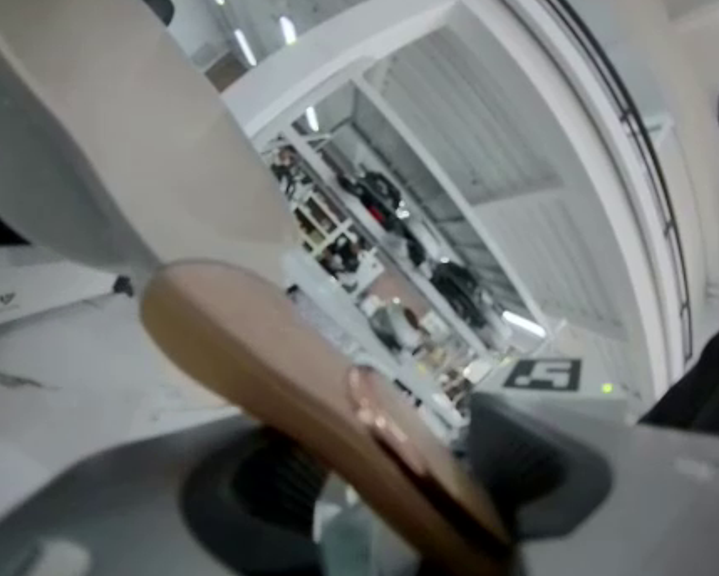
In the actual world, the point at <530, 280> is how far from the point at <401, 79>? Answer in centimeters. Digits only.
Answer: 308.9
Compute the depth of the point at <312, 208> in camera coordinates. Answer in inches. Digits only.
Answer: 227.4
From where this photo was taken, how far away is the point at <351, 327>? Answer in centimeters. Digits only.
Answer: 121.8
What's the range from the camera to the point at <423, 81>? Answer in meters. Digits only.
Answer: 1.917
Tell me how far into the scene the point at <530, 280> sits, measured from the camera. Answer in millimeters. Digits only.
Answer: 3091
